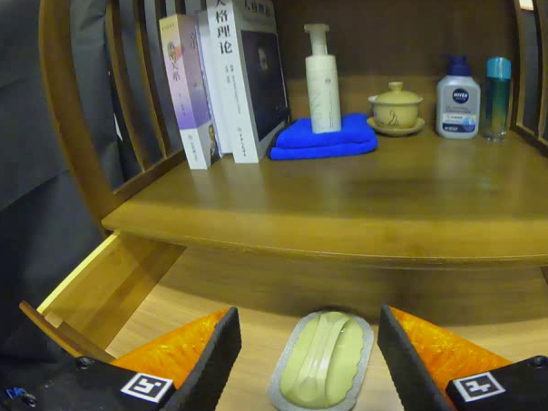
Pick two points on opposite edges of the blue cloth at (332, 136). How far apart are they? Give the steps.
Actual size ≈ 12.7 cm
Endpoints: (273, 142), (373, 132)
Apparent size = sqrt((373 - 273)^2 + (142 - 132)^2) = 100 px
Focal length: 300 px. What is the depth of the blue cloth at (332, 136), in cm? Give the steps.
Distance = focal length * actual size / apparent size = 300 * 12.7 / 100 = 38.1 cm
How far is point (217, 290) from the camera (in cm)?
32.1
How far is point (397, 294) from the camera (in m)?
0.297
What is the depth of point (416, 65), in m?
0.425
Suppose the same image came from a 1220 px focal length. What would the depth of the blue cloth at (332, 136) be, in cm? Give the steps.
Distance = focal length * actual size / apparent size = 1220 * 12.7 / 100 = 154.9 cm
